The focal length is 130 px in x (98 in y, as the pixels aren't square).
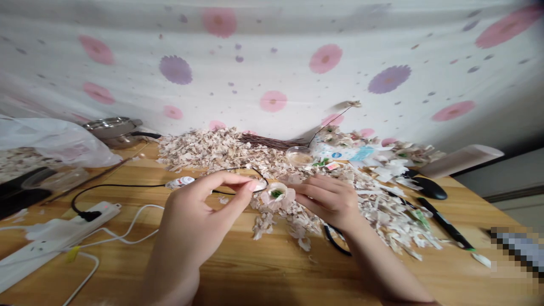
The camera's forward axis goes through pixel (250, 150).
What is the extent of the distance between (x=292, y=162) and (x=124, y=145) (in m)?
0.675

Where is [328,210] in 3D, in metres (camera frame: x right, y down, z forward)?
(0.094, 0.096, 0.161)

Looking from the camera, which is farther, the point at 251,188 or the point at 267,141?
the point at 267,141

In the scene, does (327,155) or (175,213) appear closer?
(175,213)

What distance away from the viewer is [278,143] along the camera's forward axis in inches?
22.72

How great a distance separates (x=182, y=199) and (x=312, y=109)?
0.519 m

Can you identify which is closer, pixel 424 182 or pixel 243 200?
pixel 243 200

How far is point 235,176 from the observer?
0.461 feet

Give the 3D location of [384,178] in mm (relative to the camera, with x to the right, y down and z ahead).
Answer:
(471, 133, 473)

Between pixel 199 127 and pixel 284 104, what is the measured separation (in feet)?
1.198

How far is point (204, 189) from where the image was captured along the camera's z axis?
11.7 cm

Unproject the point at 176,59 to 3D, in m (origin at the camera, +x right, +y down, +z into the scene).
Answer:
(-0.202, -0.329, 0.367)

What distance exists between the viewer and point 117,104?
0.512 m

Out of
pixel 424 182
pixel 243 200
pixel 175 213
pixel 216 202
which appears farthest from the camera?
pixel 424 182

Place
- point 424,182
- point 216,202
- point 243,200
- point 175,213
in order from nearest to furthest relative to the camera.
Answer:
point 175,213 < point 243,200 < point 216,202 < point 424,182

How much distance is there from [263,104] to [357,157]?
450 mm

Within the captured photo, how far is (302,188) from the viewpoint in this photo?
0.170m

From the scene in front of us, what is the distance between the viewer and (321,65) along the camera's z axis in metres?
0.356

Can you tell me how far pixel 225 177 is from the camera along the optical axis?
0.442 feet

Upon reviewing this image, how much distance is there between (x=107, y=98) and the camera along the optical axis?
0.490m

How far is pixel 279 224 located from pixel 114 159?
0.618 metres

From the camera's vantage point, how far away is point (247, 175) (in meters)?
0.463

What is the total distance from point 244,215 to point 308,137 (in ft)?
1.550
